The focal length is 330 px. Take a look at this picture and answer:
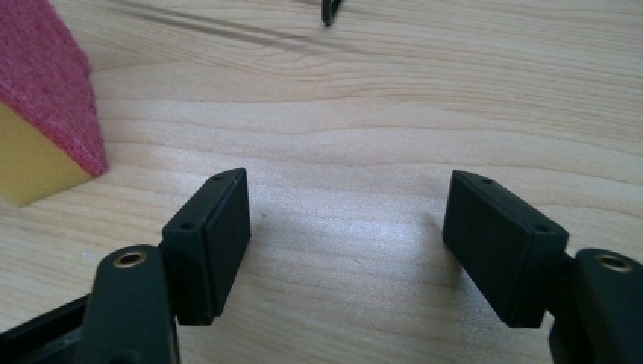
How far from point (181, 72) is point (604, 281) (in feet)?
0.496

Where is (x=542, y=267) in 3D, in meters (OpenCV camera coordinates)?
(0.043, 0.017, 0.064)

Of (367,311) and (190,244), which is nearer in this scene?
(190,244)

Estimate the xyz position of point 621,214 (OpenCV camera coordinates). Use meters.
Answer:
(0.102, 0.011, 0.111)

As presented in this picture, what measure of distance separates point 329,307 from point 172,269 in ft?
0.160

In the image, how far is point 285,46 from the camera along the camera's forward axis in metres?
0.148

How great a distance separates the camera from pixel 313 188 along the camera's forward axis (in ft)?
0.373

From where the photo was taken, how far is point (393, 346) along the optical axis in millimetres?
91

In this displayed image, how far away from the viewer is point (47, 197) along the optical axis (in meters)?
0.111

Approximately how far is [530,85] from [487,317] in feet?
0.328

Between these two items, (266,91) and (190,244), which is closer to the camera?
(190,244)

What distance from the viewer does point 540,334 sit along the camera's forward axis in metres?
0.086

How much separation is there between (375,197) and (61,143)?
0.098 m

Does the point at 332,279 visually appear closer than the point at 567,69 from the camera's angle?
Yes

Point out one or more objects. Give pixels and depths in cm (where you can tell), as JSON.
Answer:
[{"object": "rack", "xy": [331, 12]}, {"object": "sponge", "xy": [41, 120], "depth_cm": 8.9}]

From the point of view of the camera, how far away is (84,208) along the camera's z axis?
0.110 m

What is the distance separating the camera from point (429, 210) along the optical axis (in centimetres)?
11.1

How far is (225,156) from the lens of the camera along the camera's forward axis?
0.120 meters
